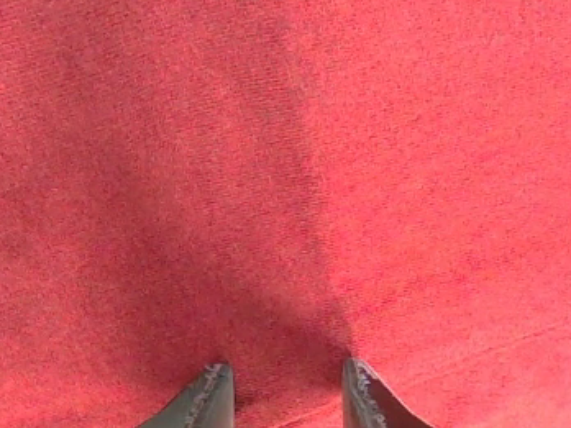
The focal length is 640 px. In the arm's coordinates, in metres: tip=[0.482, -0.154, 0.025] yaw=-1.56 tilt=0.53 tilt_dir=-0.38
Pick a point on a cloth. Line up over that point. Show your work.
Cloth: at (84, 150)
Going straight down, the gripper lands at: (280, 367)
Error right in the image ≈ -0.038 m
Error up in the image ≈ 0.054 m
Image right, in the arm's axes = (cos(yaw), sin(yaw)) = (cos(-1.56), sin(-1.56)) = (0.011, -1.000)
Image up, in the arm's axes = (-sin(yaw), cos(yaw)) = (1.000, 0.011)
Move = error right · image right + error up · image up = -0.038 · (0.011, -1.000) + 0.054 · (1.000, 0.011) = (0.054, 0.039) m
Goal = tip + move = (0.482, -0.154) + (0.054, 0.039) = (0.536, -0.115) m
Distance to move = √(0.054² + 0.039²) = 0.067 m
Lined up to begin with (within 0.02 m)? 0.067 ≥ 0.02, so no
